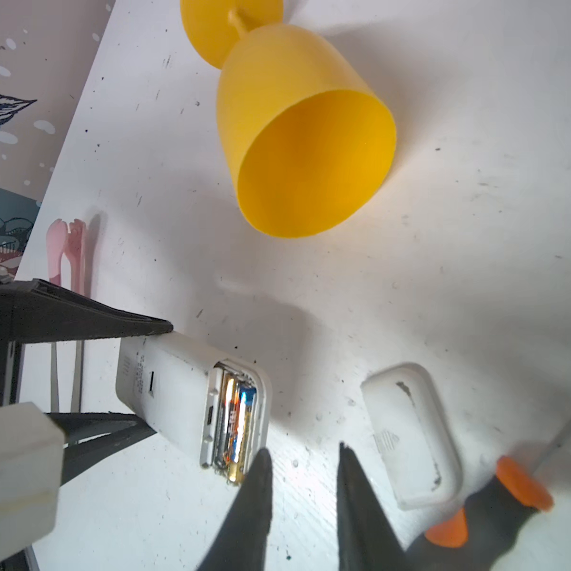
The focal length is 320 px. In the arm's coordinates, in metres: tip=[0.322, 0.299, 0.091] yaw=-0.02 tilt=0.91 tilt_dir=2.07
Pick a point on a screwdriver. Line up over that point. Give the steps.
Screwdriver: pixel (463, 544)
Going straight down, the gripper lands at: (380, 432)
Error right in the picture ≈ 0.032 m
Error up in the picture ≈ -0.033 m
Picture right, in the arm's axes = (cos(yaw), sin(yaw)) = (cos(-0.02), sin(-0.02)) = (1.000, -0.020)
Picture up, in the arm's axes = (-sin(yaw), cos(yaw)) = (0.020, 1.000)
Move = error right * picture right + error up * picture up = 0.032 * (1.000, -0.020) + (-0.033) * (0.020, 1.000) = (0.031, -0.034) m
New position = tip + move = (0.322, 0.299) + (0.031, -0.034) = (0.353, 0.265) m
Distance to move = sqrt(0.031^2 + (-0.034)^2) = 0.046 m
Lined up before moving (within 0.02 m)? 0.046 >= 0.02, so no
